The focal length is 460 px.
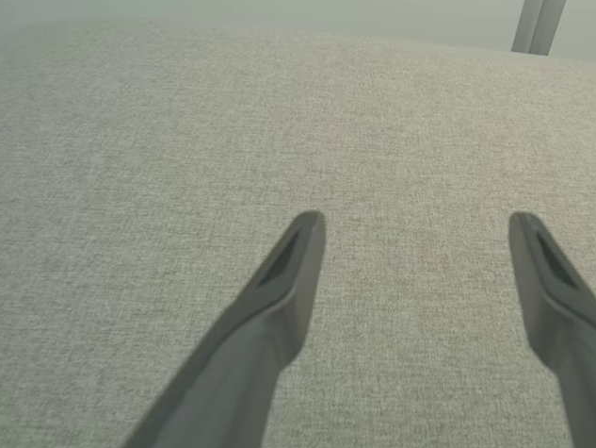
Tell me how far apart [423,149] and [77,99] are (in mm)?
211

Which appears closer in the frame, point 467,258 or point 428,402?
point 428,402

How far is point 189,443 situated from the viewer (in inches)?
2.64

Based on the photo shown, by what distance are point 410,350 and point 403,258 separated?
0.045m

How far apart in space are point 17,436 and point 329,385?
0.100 m

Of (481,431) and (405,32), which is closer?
(481,431)

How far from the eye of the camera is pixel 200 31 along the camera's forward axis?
1.262 ft

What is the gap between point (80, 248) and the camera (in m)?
0.217

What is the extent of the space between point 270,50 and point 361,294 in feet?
0.789

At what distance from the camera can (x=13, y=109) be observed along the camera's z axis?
299 millimetres

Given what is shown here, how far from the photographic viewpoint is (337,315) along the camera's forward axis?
18.9 centimetres

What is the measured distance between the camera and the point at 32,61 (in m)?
0.343

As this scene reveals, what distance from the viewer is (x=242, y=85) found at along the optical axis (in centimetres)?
32.0

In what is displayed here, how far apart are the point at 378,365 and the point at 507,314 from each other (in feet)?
0.200

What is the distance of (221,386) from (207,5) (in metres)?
0.698

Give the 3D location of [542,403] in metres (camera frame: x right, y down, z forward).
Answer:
(0.092, 0.069, 0.160)

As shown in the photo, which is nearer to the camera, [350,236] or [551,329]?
[551,329]

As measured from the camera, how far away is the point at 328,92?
314mm

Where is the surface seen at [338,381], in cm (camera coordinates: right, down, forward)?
(1.5, 5.8, 17.1)

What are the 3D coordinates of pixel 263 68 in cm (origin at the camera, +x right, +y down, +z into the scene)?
(-2.4, -11.2, 33.8)

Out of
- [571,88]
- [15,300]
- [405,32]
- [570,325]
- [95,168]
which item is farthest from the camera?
[405,32]

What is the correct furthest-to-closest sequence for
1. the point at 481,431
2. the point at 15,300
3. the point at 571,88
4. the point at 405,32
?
the point at 405,32, the point at 571,88, the point at 15,300, the point at 481,431

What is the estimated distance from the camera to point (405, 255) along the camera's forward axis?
0.208 m
